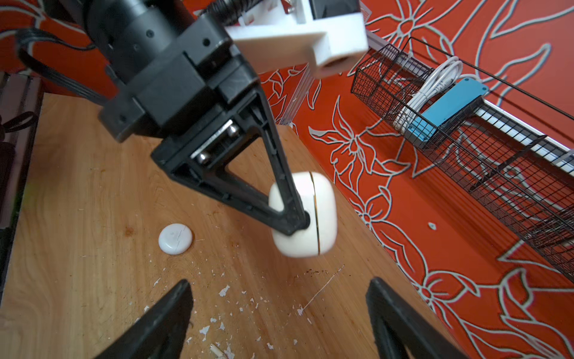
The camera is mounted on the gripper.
Sweeping left in the camera image, does the gripper travel away from or toward the white disc at (176, 239)?
Answer:
toward
If I tell the robot to shift its gripper rightward in the camera frame, will that help it reach the white disc at (176, 239)?
Answer:
no
